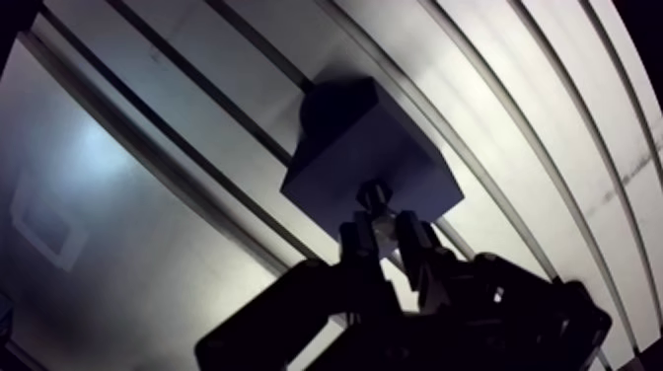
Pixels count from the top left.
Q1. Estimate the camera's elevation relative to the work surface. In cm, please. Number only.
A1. 25.5

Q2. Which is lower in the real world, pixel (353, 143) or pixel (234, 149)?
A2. pixel (234, 149)

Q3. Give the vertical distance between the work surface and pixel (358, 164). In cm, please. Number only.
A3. 6.9

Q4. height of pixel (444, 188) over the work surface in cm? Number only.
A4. 6.9

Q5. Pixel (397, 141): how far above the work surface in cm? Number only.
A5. 6.9

